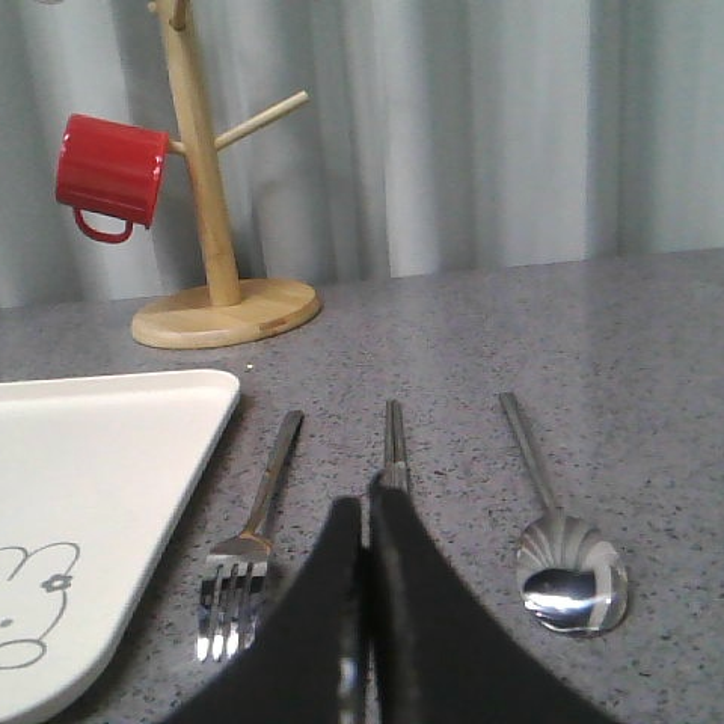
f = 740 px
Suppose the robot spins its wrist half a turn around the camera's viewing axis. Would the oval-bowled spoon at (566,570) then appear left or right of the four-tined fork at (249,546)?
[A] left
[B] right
A

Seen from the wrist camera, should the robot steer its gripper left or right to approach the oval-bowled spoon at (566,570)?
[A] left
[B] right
B

